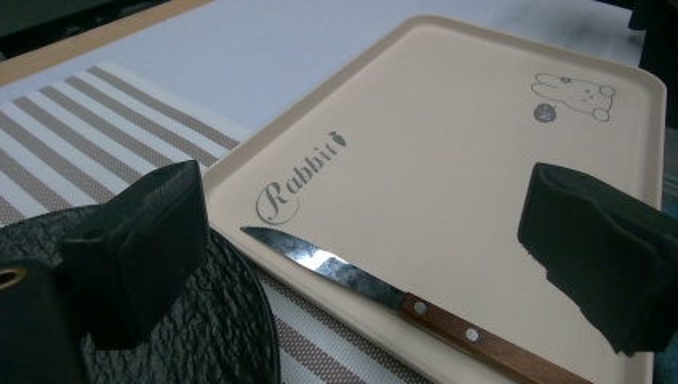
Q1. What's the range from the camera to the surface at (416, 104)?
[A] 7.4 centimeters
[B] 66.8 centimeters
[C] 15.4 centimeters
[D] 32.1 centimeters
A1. [D]

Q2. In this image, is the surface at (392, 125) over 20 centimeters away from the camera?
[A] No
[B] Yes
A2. [B]

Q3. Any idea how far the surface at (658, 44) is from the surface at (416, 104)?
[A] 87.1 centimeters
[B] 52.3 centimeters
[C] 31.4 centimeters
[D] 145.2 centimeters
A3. [C]

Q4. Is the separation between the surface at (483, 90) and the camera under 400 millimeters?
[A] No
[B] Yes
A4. [B]

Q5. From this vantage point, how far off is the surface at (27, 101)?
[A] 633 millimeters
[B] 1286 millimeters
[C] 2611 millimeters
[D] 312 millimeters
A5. [D]

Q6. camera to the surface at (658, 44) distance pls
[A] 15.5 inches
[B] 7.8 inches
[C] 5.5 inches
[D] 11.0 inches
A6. [A]

